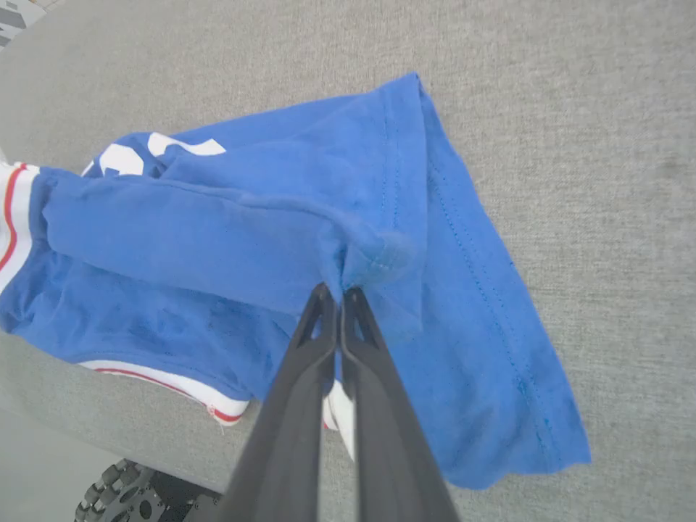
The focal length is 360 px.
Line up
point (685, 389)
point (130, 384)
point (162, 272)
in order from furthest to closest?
point (130, 384) → point (162, 272) → point (685, 389)

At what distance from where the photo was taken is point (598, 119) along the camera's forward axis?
15.2 cm

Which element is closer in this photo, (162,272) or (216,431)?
(162,272)

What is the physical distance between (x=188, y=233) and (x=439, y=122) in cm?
12.9

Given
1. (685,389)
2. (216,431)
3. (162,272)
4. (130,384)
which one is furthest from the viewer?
(130,384)

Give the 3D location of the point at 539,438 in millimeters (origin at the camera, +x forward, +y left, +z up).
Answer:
(140, -73, -68)

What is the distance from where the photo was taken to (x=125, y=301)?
0.217 meters

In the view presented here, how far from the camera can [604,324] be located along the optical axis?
14.0cm

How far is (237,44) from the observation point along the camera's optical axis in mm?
243

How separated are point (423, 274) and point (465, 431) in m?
0.066

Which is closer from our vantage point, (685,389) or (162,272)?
(685,389)

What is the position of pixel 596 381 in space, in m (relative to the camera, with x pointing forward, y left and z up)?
(0.139, -0.094, -0.046)

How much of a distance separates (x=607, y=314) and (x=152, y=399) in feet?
0.827

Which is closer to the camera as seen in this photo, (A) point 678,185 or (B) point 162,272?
(A) point 678,185

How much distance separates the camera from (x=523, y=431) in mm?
142

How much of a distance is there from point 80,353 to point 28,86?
33.2cm

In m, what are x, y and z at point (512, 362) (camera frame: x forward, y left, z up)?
(0.146, -0.065, -0.041)

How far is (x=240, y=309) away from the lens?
18.5 centimetres

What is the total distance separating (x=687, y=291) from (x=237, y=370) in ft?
0.622

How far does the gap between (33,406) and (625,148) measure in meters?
0.423

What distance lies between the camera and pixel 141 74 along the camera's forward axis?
10.80 inches

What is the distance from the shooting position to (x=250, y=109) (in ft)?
0.740

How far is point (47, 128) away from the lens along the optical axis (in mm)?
311
